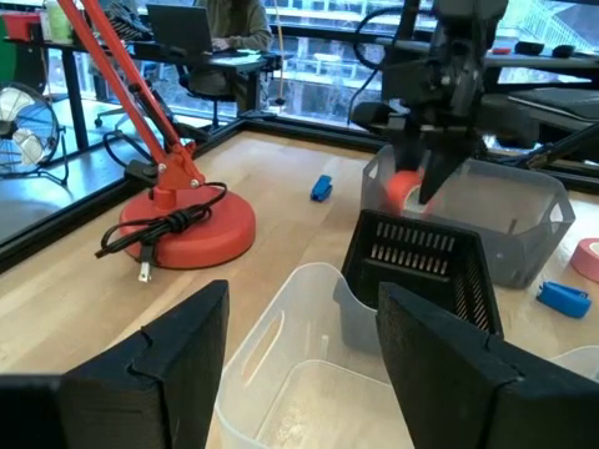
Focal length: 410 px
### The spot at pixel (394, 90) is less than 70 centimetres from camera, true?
yes

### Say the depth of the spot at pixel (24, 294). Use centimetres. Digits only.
32.7

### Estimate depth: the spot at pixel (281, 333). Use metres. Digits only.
0.258

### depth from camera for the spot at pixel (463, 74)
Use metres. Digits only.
0.403

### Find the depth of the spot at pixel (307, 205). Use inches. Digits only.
21.2

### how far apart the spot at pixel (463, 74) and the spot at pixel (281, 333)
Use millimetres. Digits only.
309

